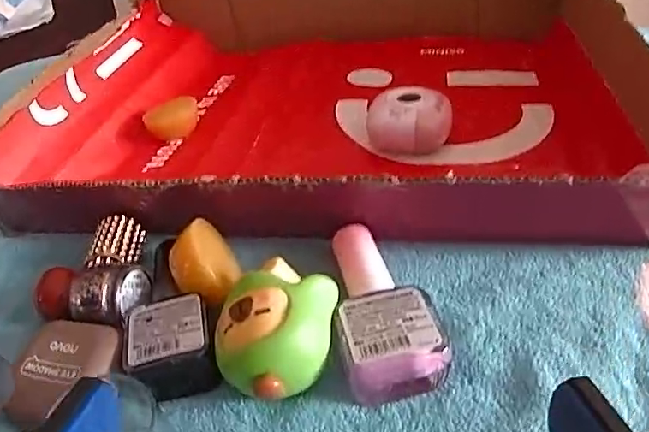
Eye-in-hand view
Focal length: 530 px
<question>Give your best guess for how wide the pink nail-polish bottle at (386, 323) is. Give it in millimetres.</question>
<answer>33 millimetres.</answer>
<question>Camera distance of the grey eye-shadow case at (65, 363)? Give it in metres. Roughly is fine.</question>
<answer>0.17 metres.</answer>
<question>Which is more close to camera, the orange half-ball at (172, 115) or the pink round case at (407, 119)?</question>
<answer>The pink round case.</answer>
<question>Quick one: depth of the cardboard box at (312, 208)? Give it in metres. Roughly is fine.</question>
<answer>0.22 metres.</answer>
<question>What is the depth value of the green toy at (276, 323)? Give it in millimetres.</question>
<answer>160 millimetres.</answer>
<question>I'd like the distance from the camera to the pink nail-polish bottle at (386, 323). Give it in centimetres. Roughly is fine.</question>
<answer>17 centimetres.</answer>
